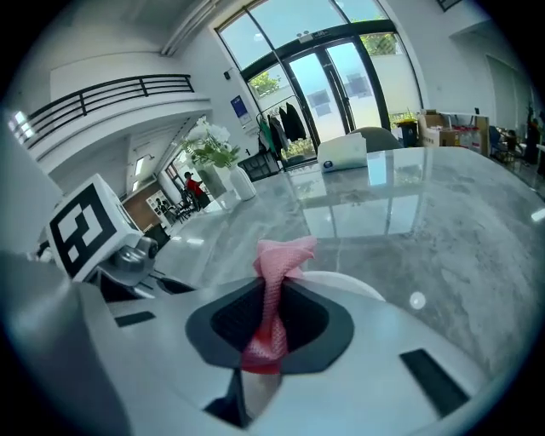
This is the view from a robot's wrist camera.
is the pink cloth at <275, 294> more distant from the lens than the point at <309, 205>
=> nope
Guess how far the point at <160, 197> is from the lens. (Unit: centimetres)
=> 420.2 centimetres
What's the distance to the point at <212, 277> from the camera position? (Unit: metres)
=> 0.199 metres
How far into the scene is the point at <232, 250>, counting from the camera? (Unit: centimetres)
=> 24.0 centimetres
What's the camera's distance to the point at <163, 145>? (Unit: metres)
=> 3.029 metres
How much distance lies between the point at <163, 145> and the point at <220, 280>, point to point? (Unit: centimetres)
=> 498.4 centimetres
